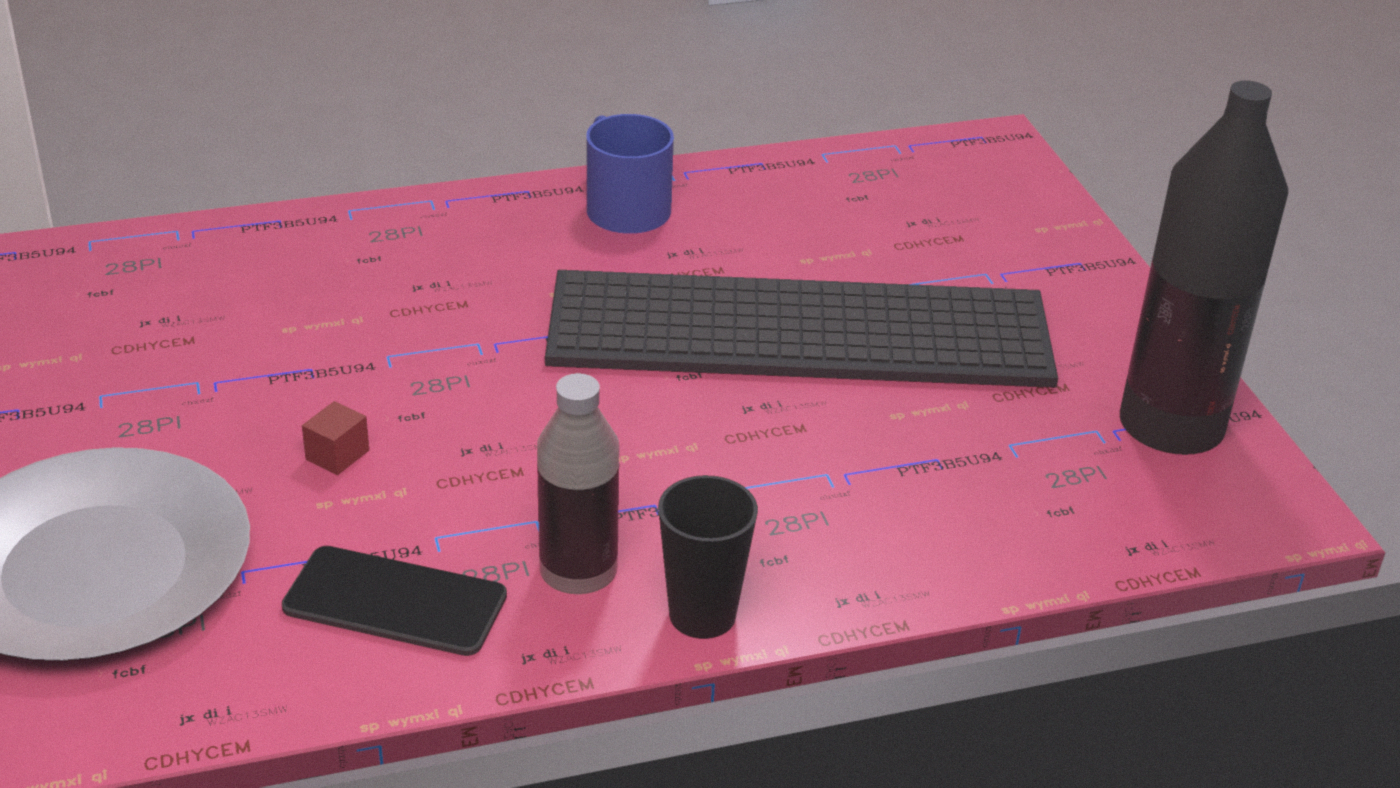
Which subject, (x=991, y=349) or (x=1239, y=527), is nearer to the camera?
(x=1239, y=527)

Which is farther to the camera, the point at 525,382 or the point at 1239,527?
the point at 525,382

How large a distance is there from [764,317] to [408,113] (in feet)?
7.463

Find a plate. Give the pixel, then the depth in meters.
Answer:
[112,550], 1.429 meters

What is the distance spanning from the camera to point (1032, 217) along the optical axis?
1848 mm

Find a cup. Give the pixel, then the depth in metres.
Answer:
[705,562], 1.327 metres

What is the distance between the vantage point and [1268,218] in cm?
143.8

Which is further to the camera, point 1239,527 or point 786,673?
point 1239,527

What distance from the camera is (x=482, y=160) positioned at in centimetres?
367.2

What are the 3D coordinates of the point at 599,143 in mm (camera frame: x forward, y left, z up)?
(1814, 95, 236)

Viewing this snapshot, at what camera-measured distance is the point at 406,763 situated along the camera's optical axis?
8.157ft

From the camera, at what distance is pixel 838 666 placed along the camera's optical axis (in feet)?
4.555

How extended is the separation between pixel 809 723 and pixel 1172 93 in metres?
3.358

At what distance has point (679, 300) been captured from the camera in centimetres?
169.0

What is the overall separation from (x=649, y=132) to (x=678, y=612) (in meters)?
0.599

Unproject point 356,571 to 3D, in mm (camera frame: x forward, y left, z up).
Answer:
(1415, 252, -130)

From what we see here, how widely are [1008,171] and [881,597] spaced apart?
63.8 cm

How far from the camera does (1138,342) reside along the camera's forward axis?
1.550 m

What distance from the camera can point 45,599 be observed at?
54.57 inches
